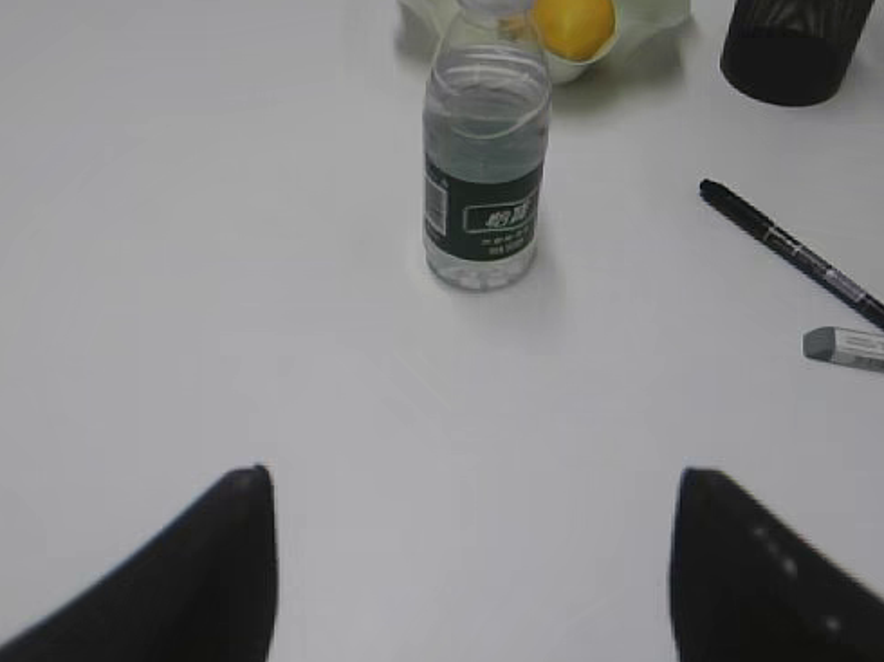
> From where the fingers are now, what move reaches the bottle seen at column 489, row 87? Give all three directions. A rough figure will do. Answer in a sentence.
Reaching the bottle seen at column 489, row 87 means the fingers travel 1 centimetre to the right, 2 centimetres up and 28 centimetres forward.
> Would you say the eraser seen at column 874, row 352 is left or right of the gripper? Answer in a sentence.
Aligning the TCP with the eraser seen at column 874, row 352 requires a shift to the right.
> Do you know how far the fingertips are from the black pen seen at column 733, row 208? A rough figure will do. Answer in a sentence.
The black pen seen at column 733, row 208 lies roughly 42 centimetres from the fingertips.
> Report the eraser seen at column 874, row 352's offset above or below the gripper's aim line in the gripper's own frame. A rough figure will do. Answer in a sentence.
The gripper's vertical error to the eraser seen at column 874, row 352, expressed in its own frame, is 10 centimetres down.
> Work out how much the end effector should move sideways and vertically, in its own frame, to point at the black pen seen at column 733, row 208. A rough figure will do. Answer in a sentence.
The in-plane displacement from the gripper axis to the black pen seen at column 733, row 208 amounts to 15 centimetres right and 6 centimetres down.
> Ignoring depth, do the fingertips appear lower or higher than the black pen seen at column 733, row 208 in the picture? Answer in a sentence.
In the picture, the fingertips appear lower than the black pen seen at column 733, row 208.
